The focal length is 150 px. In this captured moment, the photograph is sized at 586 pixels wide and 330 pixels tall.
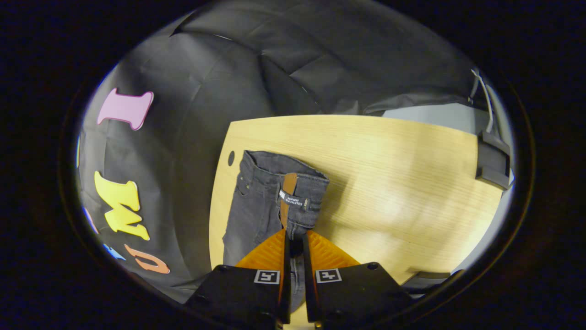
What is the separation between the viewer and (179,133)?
1.335 feet

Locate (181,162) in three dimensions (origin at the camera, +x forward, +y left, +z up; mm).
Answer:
(433, 420, 27)

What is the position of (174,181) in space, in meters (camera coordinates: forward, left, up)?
(0.418, 0.449, -0.055)

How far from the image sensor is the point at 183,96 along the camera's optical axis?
14.39 inches

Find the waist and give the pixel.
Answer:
[286, 185]

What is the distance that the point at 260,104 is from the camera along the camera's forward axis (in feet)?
1.874

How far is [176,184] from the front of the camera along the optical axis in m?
0.425

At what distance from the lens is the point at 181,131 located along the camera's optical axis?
0.410 meters

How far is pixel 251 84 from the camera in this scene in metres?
0.510

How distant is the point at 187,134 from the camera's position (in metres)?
0.430

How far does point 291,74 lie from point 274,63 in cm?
11.4

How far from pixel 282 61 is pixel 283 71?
64 millimetres

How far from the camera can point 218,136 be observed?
0.511m

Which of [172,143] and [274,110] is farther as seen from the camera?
[274,110]

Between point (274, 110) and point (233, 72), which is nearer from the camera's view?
point (233, 72)

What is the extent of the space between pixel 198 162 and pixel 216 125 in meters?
0.179

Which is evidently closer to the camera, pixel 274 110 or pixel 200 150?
pixel 200 150

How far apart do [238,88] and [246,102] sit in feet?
0.271
